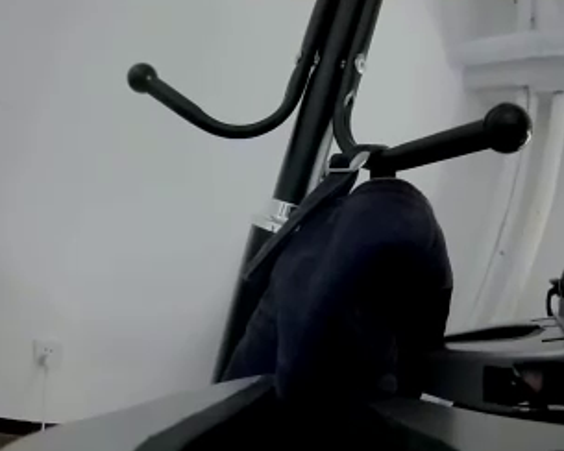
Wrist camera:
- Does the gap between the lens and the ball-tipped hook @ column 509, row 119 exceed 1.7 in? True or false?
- True.
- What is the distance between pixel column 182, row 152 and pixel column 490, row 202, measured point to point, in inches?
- Roughly 55.9 in.
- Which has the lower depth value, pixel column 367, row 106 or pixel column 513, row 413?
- Pixel column 513, row 413.
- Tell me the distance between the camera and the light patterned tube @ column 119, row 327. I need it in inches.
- The camera can't see the light patterned tube from here.
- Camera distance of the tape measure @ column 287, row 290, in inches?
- This photo doesn't show any tape measure.
